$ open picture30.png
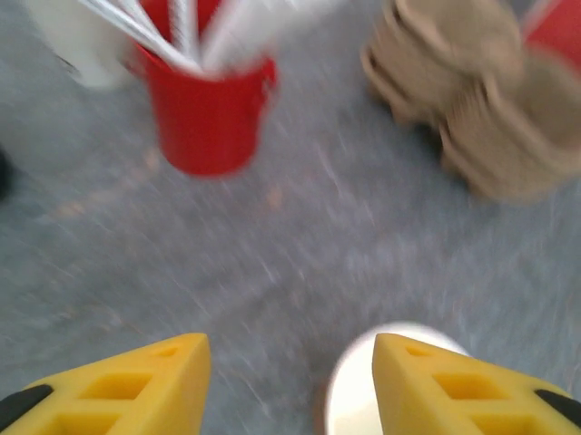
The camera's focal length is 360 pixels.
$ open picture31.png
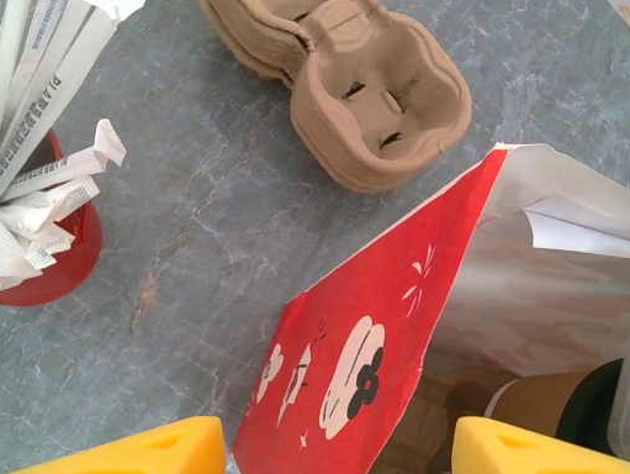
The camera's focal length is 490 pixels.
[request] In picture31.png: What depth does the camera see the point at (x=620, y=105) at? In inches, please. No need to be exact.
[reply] 19
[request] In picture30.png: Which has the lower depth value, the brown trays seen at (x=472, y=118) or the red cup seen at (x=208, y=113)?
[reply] red cup
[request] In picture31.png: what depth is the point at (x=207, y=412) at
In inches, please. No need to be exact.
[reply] 13
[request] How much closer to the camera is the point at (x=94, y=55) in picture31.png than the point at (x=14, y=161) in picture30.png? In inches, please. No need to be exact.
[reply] 4
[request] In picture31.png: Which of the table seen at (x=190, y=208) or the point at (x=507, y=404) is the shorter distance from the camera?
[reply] point at (x=507, y=404)
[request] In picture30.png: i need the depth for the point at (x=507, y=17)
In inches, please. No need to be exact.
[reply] 12
